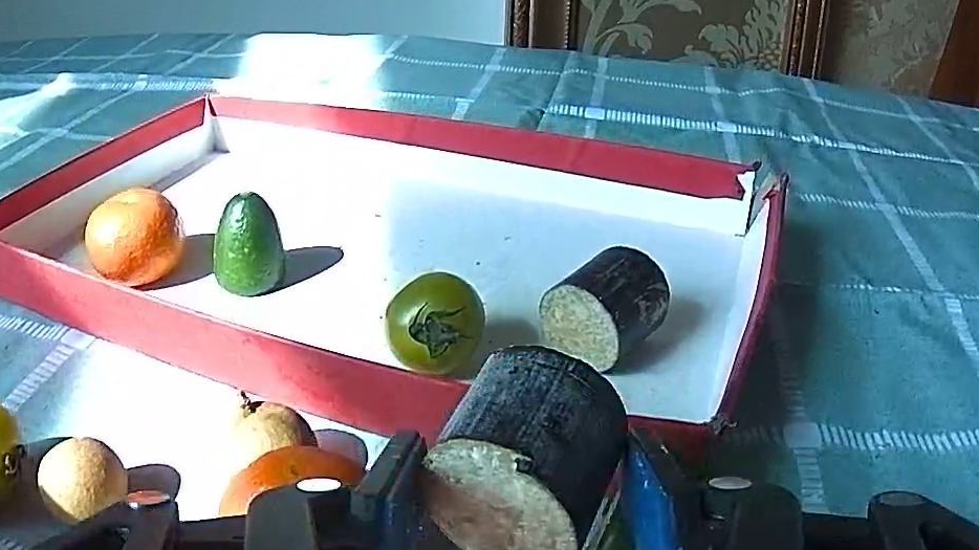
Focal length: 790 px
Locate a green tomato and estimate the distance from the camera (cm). (434, 324), 24.6 cm
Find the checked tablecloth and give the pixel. (951, 402)
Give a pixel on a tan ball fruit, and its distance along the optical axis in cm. (83, 478), 18.5 cm
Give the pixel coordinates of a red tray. (364, 366)
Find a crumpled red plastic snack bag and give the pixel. There isn't a crumpled red plastic snack bag in this view.
